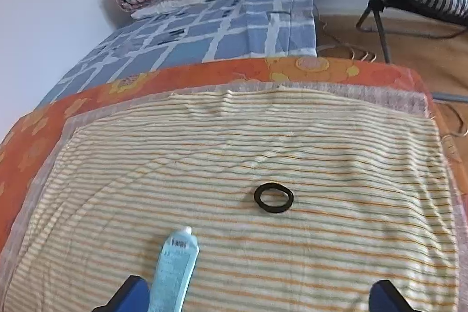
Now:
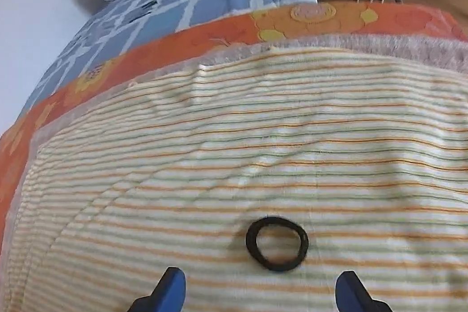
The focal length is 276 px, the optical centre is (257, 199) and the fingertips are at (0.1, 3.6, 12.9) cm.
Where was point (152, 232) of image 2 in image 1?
[186, 190]
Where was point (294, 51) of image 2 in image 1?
[295, 90]
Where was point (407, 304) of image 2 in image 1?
[355, 240]
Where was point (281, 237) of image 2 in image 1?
[276, 196]
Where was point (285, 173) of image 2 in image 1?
[281, 162]
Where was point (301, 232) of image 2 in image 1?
[289, 193]
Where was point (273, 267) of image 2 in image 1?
[271, 210]
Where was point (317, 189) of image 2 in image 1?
[300, 172]
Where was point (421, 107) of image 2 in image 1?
[374, 132]
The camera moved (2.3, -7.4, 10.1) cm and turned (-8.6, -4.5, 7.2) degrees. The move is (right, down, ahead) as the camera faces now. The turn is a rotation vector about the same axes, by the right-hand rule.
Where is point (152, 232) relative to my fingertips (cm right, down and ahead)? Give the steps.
In image 1: (186, 190)
Lens distortion: small
With the camera's turn undone = (186, 190) rotated by (8.6, 4.5, -7.2) degrees = (205, 156)
Disparity in y = 156 − 232 = -76 px
Pixels from centre = 156 − 199 = -43 px
Depth = (focal length × move down − pixels from centre × move ahead) / disparity = (276 × (-7.4) − (-43) × 10.1) / (-76) = (-2042.4 − (-434.3)) / (-76) = -1608.1 / (-76) = 21.2 cm
Right of the camera ≈ -8.5 cm
Down from the camera ≈ 2.7 cm
From the fingertips = (right, down, depth) − fingertips = (-8.5, 2.7, 21.2) − (0.1, 3.6, 12.9) = (-8.6, -0.9, 8.3) cm
If I closed now, would that point be between the fingertips? no
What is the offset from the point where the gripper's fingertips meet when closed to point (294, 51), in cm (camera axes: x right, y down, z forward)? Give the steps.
In image 1: (295, 90)
Lens distortion: too large to triangulate
Depth ≈ 23.8 cm
Right of the camera ≈ 3.6 cm
Down from the camera ≈ -14.3 cm
From the fingertips = (right, down, depth) − fingertips = (3.6, -14.3, 23.8) − (0.1, 3.6, 12.9) = (3.5, -17.9, 10.9) cm
If I closed now, would that point be between the fingertips? no
